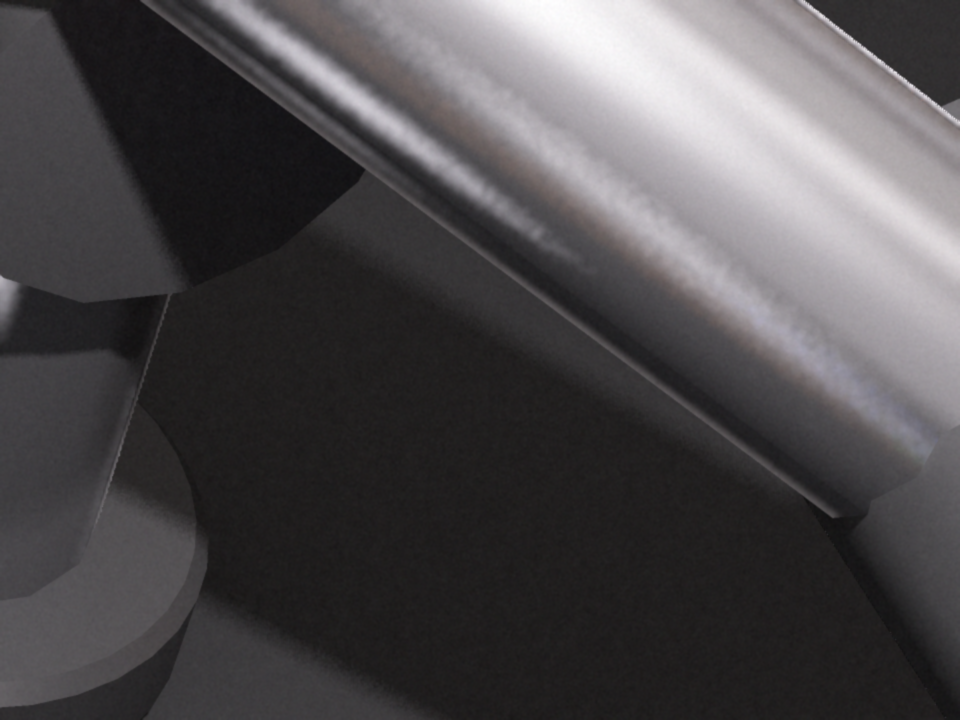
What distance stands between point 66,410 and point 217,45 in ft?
0.51

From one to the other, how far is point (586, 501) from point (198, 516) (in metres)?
0.13

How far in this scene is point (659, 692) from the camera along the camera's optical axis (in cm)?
111.6

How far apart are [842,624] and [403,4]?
36.6cm

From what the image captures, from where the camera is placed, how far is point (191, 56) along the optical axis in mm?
899

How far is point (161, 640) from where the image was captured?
103.5 centimetres

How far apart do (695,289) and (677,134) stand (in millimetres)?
31

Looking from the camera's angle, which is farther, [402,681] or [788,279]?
[402,681]

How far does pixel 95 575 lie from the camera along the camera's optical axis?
1040 millimetres

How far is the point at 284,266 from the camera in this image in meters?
1.20

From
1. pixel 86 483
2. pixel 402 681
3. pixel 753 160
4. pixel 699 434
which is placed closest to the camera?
pixel 753 160

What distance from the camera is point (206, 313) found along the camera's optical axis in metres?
1.17

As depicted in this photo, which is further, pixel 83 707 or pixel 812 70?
pixel 83 707

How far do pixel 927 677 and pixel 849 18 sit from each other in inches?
19.97

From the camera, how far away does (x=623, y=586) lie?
44.92 inches

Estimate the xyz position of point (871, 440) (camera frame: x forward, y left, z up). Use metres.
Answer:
(0.865, -0.075, -0.015)

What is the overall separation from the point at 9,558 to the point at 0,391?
0.06 meters

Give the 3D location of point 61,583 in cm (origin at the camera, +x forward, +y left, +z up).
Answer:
(103.5, 9.6, -5.1)

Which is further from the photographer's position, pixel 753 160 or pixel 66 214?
pixel 66 214

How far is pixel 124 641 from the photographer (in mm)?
1027

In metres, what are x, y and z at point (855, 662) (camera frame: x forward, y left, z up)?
(1.145, -0.096, -0.077)

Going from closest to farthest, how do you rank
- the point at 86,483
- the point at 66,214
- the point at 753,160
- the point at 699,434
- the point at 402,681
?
1. the point at 753,160
2. the point at 66,214
3. the point at 86,483
4. the point at 402,681
5. the point at 699,434

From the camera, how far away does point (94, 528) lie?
105.1 cm
